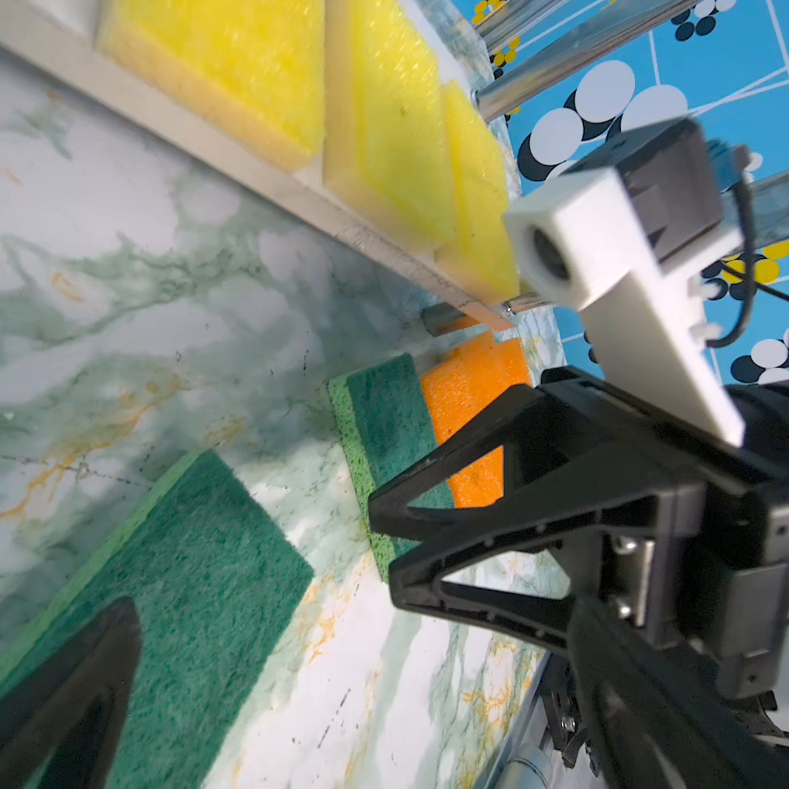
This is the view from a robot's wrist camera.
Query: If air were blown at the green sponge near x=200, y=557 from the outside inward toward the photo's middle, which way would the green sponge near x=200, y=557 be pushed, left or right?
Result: right
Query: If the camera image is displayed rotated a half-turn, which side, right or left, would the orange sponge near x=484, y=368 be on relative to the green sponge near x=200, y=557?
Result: left
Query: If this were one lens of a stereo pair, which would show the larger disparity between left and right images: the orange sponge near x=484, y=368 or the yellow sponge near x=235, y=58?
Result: the yellow sponge
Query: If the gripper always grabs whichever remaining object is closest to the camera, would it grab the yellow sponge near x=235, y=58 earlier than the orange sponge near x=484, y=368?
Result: yes
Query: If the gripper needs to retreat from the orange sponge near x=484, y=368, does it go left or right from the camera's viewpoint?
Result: left
